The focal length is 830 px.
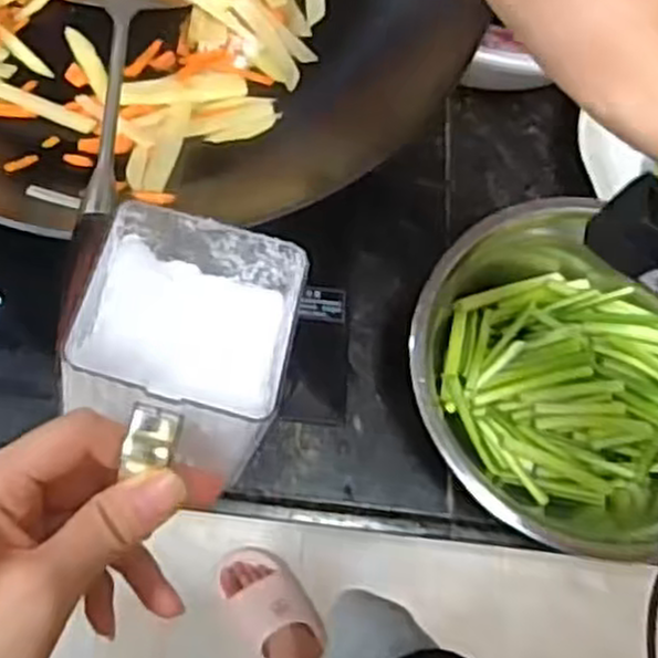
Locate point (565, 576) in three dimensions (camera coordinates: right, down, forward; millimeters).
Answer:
(321, 343, 1324)

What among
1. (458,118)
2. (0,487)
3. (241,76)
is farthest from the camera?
(458,118)

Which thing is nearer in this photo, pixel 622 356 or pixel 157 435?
pixel 157 435

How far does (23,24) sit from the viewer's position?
52.7cm

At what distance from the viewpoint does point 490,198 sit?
24.86 inches

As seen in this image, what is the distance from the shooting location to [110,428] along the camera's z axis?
0.908 ft

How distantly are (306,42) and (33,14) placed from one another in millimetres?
190

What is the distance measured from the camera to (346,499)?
0.566m

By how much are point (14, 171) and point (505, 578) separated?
1044 mm

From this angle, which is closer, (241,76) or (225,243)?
(225,243)

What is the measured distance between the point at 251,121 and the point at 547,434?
0.277m

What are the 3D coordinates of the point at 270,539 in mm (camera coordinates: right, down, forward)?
(-96, 310, 1302)

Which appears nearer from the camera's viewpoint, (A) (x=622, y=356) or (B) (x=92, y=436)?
(B) (x=92, y=436)

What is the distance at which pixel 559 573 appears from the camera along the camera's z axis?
1.321 metres

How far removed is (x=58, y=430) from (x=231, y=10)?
14.55 inches

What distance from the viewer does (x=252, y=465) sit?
1.860ft

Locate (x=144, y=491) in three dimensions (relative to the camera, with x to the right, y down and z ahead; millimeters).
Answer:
(-60, 52, 269)

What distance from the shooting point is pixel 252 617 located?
3.990 feet

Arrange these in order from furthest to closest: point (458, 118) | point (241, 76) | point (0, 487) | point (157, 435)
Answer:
point (458, 118), point (241, 76), point (157, 435), point (0, 487)

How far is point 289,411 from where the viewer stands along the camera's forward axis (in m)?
0.574

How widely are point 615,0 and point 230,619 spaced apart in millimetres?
1112

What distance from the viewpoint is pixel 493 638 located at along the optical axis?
1309mm

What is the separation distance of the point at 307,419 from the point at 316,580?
769 millimetres
